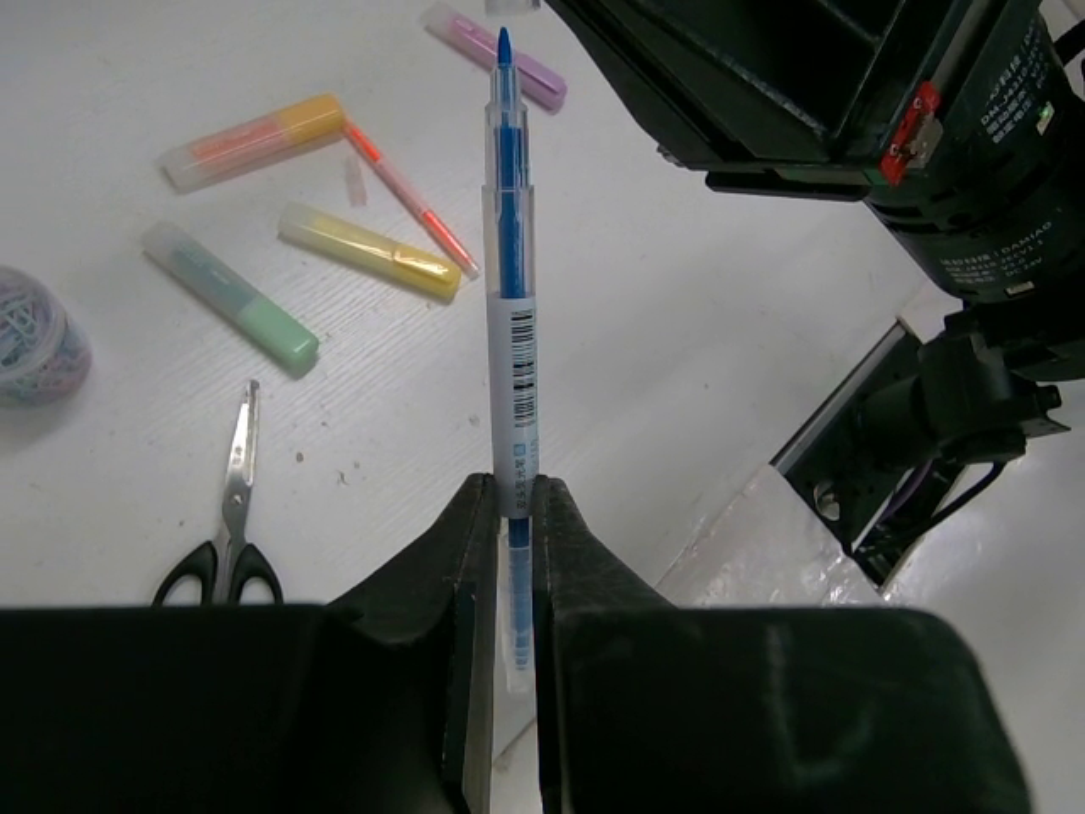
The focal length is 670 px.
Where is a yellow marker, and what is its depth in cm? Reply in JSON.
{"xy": [370, 253], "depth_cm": 42.6}
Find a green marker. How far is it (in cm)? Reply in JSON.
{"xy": [229, 297], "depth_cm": 39.3}
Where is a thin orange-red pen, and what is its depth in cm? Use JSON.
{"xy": [409, 194], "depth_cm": 45.4}
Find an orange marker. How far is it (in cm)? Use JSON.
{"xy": [256, 139], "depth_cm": 41.9}
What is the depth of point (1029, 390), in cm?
38.5
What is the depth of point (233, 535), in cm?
36.4
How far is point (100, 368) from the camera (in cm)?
36.8
